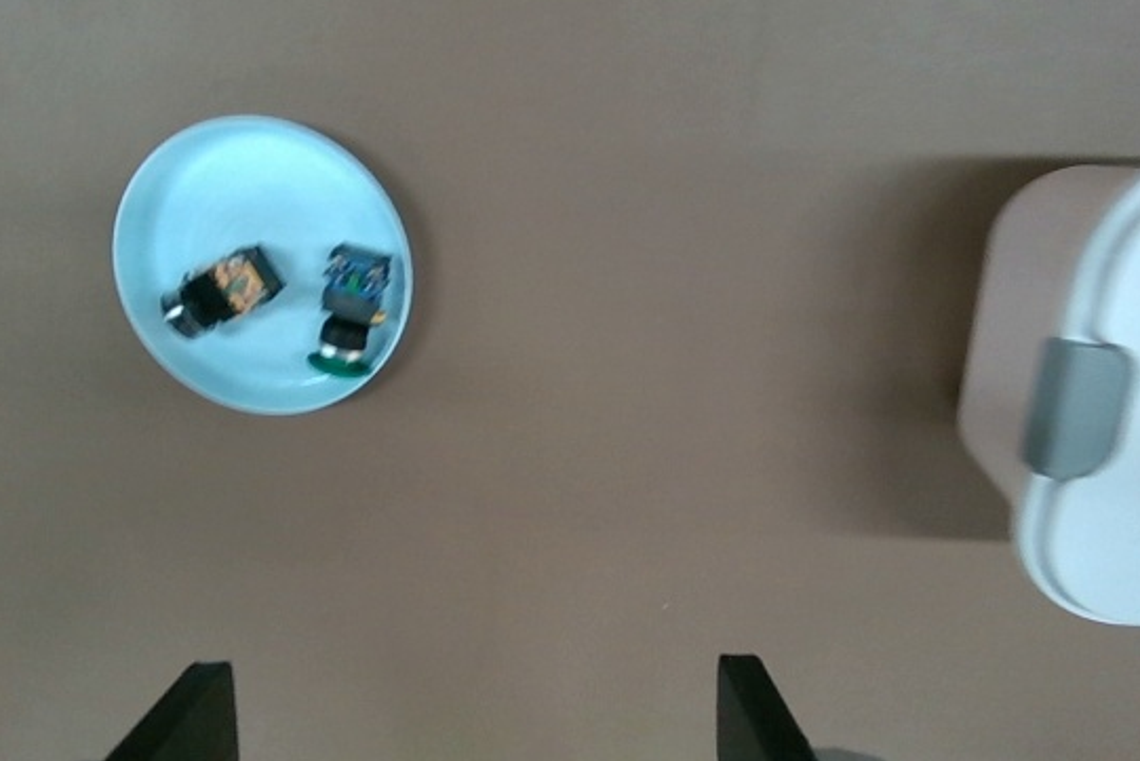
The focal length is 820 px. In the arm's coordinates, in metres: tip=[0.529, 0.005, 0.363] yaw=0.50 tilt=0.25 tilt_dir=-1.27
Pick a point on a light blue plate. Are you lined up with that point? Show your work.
Light blue plate: pixel (234, 182)
Spot straight below the gripper: (545, 270)
Offset right in the image ≈ -0.189 m
Offset up in the image ≈ 0.059 m
Image right, in the arm's axes = (cos(yaw), sin(yaw)) = (cos(0.50), sin(0.50)) = (0.878, 0.479)
Image up, in the arm's axes = (-sin(yaw), cos(yaw)) = (-0.479, 0.878)
Move = offset right × image right + offset up × image up = -0.189 × (0.878, 0.479) + 0.059 × (-0.479, 0.878) = (-0.194, -0.039) m
Target = tip + move = (0.529, 0.005) + (-0.194, -0.039) = (0.335, -0.034) m
Distance to move = √((-0.194)² + (-0.039)²) = 0.198 m
Lined up (within 0.02 m)? 0.198 ≥ 0.02, so no
